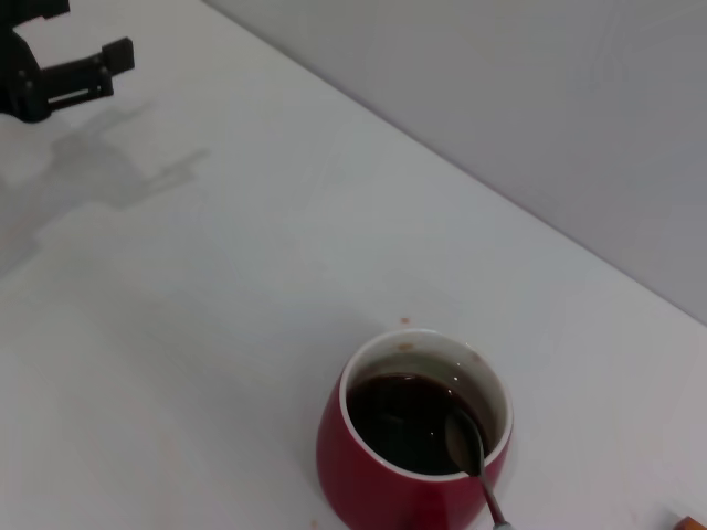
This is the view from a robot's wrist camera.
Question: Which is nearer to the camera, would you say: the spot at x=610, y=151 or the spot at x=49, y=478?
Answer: The spot at x=49, y=478

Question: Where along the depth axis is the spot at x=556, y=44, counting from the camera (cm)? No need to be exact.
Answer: ~39 cm

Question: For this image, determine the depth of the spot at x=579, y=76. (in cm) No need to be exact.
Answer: ~39 cm

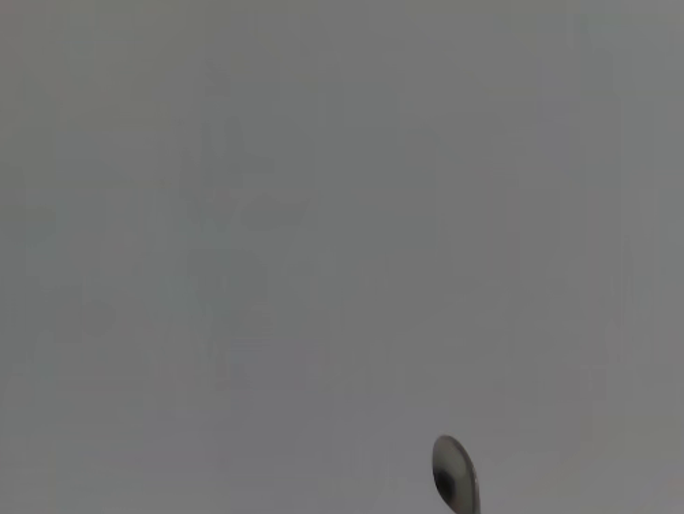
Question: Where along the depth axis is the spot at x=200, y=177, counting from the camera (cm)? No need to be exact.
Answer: ~43 cm

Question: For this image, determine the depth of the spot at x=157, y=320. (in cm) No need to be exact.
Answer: ~46 cm

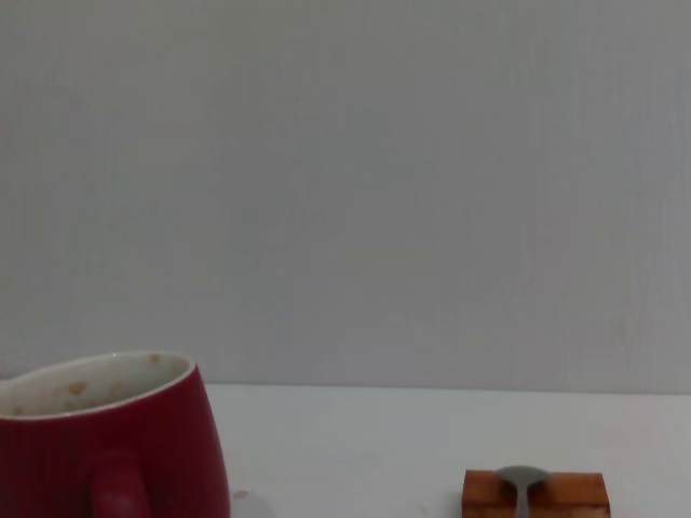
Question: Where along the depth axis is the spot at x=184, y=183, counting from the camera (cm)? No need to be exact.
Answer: ~46 cm

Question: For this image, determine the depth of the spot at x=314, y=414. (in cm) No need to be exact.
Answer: ~42 cm

